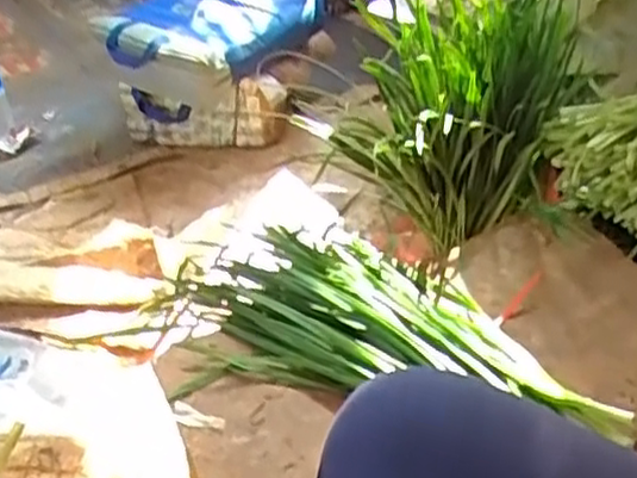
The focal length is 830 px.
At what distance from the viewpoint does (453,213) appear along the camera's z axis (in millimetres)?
1045

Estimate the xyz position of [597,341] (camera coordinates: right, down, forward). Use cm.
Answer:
(26.7, 9.8, 76.9)

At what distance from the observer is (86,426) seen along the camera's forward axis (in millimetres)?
1147

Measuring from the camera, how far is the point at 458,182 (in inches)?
39.33

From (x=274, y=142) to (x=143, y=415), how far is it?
2.554 ft

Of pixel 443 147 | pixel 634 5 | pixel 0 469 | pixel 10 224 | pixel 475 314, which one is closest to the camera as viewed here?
pixel 0 469

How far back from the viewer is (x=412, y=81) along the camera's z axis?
3.078 feet

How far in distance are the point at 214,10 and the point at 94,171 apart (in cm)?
40.2

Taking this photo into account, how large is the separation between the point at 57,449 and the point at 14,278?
2.753 feet

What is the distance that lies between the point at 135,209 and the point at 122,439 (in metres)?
0.573

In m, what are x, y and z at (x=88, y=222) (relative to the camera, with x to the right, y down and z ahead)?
(-0.418, -0.029, 1.556)

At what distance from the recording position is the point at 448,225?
1068 mm

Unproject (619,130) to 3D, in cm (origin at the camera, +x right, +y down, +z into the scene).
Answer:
(32.6, -11.8, 87.6)

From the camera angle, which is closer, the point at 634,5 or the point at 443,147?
the point at 443,147

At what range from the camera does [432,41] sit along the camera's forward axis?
2.900ft

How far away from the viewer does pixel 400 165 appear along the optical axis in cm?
98.3

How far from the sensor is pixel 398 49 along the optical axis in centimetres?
91.8

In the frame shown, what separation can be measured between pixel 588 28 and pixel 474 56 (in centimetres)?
36.3

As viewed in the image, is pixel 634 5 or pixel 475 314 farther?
pixel 634 5

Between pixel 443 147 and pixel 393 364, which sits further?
pixel 443 147

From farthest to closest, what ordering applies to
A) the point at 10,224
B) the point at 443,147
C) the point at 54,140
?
the point at 54,140, the point at 10,224, the point at 443,147

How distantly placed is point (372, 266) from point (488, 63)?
291 mm

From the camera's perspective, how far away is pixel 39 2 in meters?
2.597
